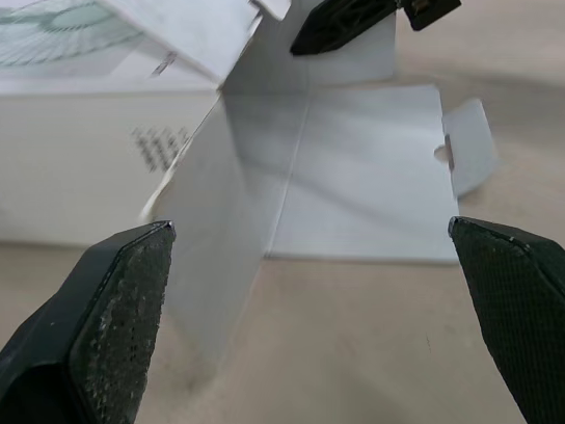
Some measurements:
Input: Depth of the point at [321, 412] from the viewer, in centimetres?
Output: ~12.4 centimetres
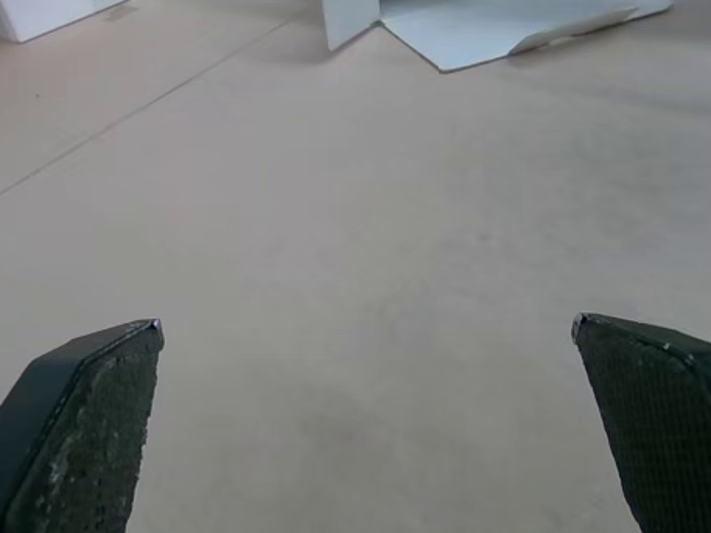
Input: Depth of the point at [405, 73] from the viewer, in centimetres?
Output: ~32.2 centimetres
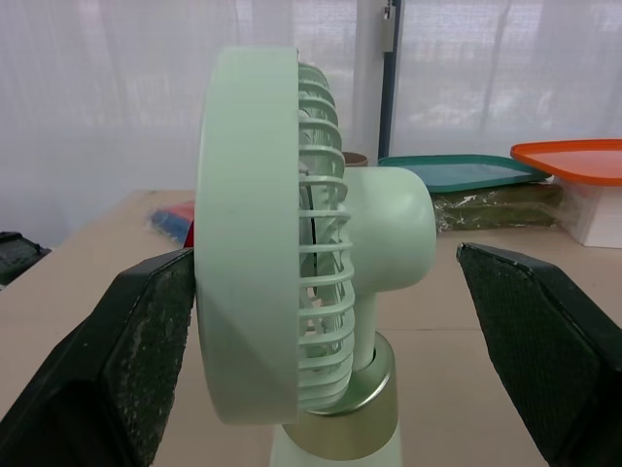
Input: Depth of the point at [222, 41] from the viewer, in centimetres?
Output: ~72.5 centimetres
